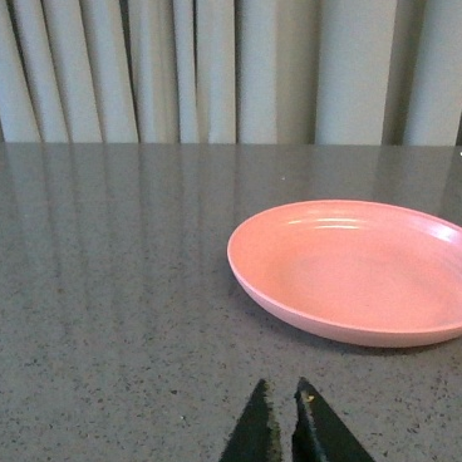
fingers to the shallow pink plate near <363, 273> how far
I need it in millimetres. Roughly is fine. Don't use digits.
Two hundred ninety-one millimetres
